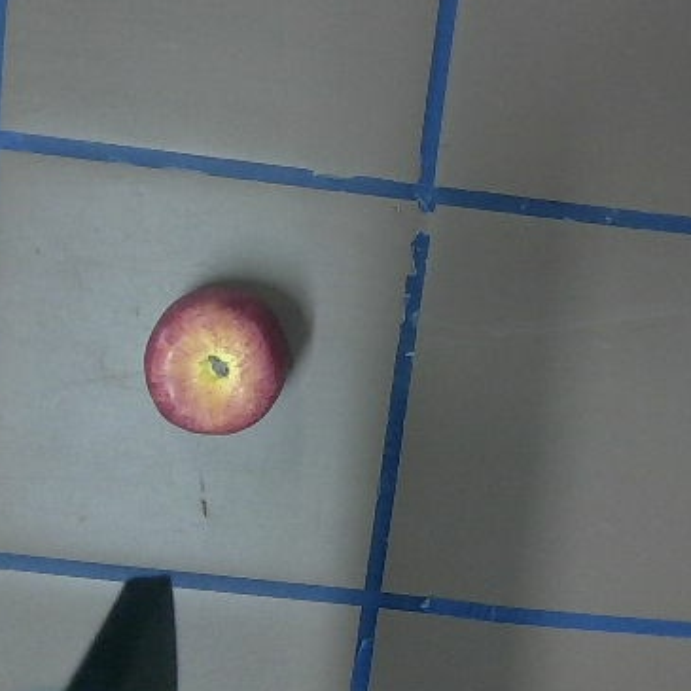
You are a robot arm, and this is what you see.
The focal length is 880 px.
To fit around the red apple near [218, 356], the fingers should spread 2.8 inches.
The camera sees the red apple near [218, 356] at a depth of 16.9 inches.
